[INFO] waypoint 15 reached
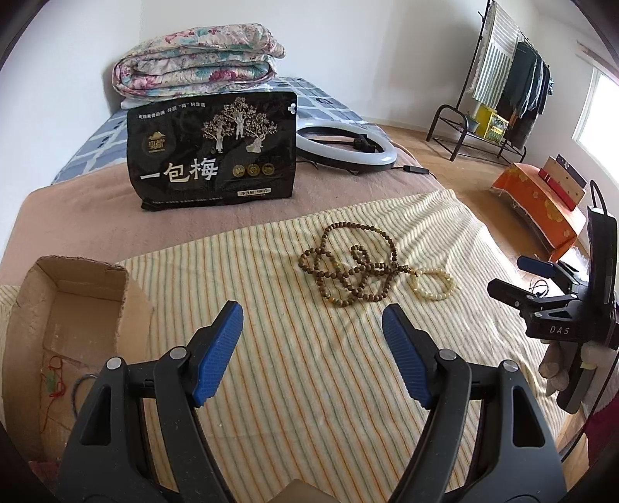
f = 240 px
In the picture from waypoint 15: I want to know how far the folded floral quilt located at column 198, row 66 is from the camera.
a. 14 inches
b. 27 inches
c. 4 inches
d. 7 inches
b
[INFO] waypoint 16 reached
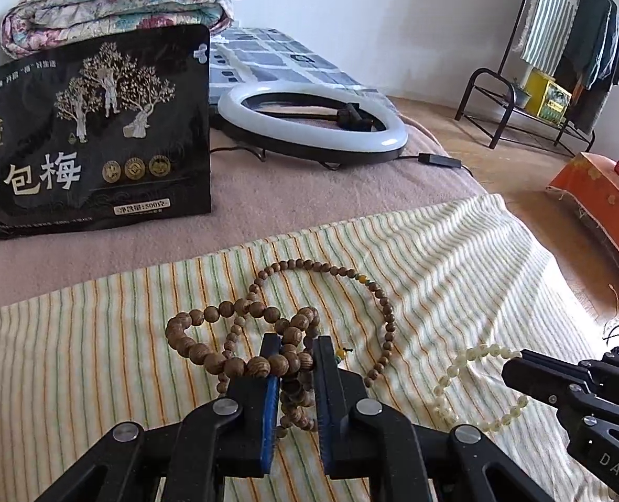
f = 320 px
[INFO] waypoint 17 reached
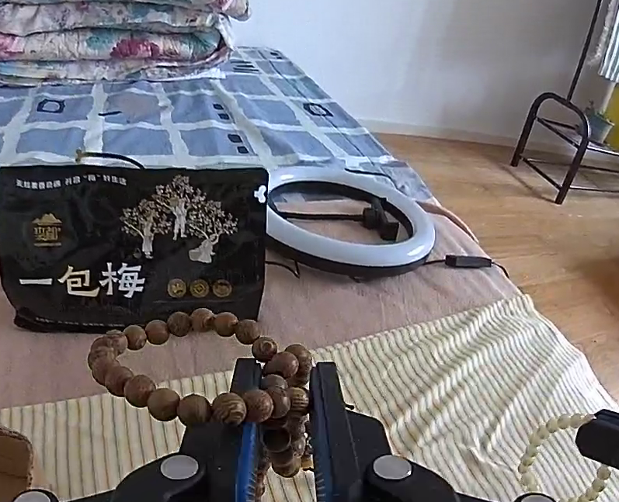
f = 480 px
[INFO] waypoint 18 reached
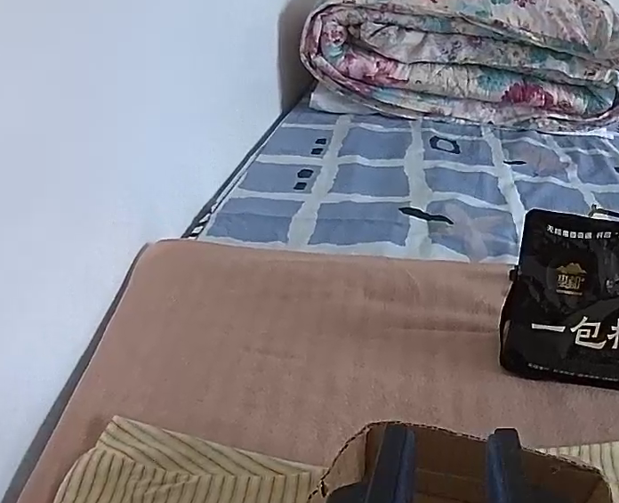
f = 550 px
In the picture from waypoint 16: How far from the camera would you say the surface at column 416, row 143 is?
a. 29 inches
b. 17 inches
b
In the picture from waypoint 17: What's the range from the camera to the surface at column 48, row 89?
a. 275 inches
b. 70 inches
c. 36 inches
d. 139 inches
c
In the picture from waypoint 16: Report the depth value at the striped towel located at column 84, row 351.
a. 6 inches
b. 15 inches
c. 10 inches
a
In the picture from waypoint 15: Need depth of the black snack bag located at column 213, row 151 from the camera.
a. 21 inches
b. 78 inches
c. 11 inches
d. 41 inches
c
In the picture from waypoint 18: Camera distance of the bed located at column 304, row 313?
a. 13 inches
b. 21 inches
b
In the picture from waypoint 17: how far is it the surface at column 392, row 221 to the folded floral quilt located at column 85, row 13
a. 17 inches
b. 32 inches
b
